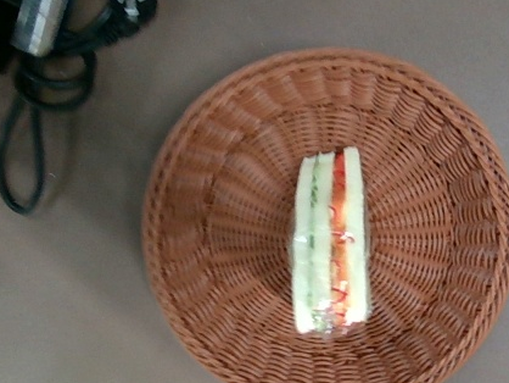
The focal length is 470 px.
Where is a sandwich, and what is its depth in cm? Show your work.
Position in the image: (333, 242)
Endpoints: (291, 242), (366, 239)
Size in the image = sqrt((366 - 291)^2 + (242 - 239)^2) = 75 px
Real size: about 5.3 cm
Depth = focal length * real size / size in the image = 470 * 5.3 / 75 = 33.2 cm
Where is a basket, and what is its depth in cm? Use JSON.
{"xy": [214, 278], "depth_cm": 42.4}
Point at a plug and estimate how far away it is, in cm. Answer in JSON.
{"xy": [133, 1], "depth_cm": 36.5}
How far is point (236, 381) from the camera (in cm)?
39.6
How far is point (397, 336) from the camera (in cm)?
42.3
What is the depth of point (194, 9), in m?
0.390
